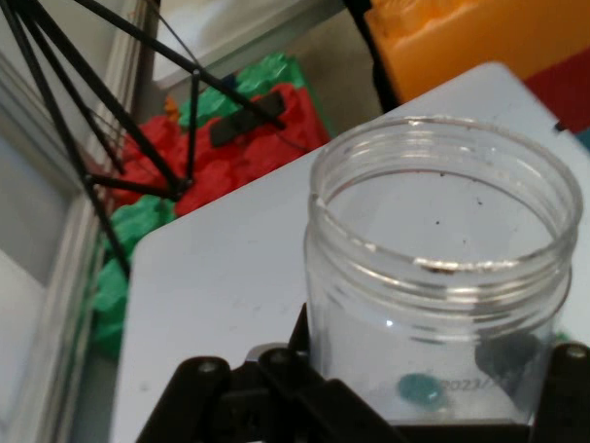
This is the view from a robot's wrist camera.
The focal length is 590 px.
Estimate depth: the spot at (589, 230).
56.4 cm.
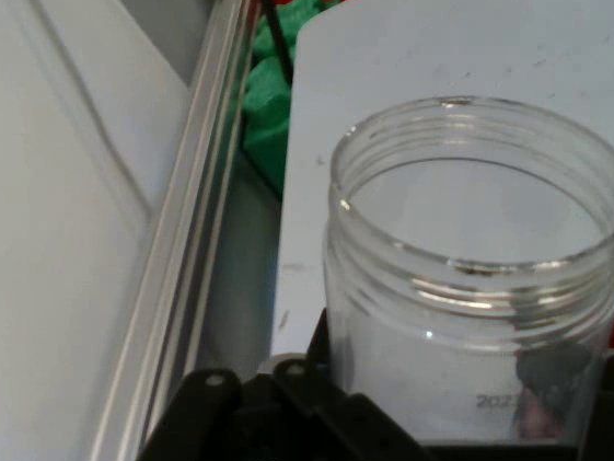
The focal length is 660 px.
Estimate depth: the spot at (217, 336).
80.6 cm.
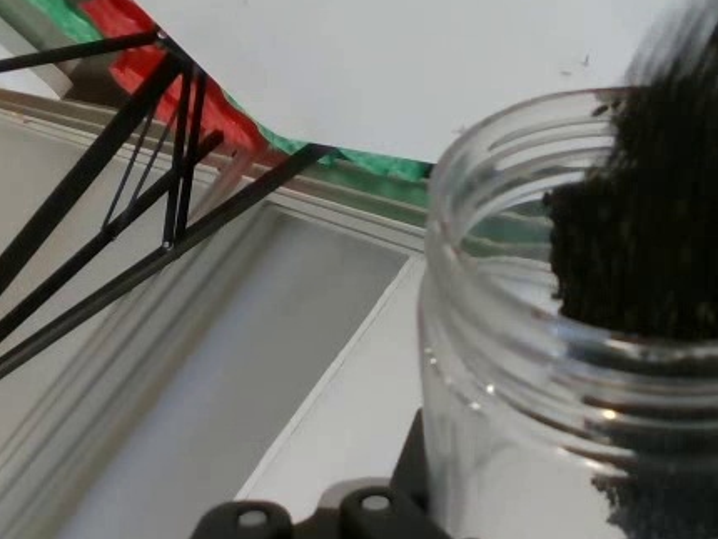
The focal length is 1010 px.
Estimate depth: the spot at (249, 154).
110.4 cm.
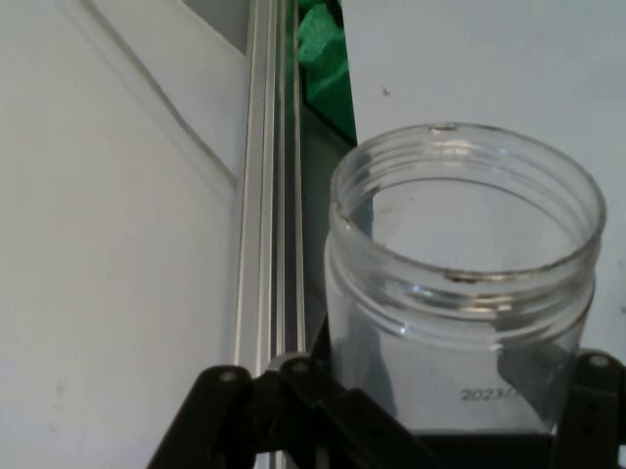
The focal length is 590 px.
Estimate depth: the spot at (261, 267).
58.3 cm.
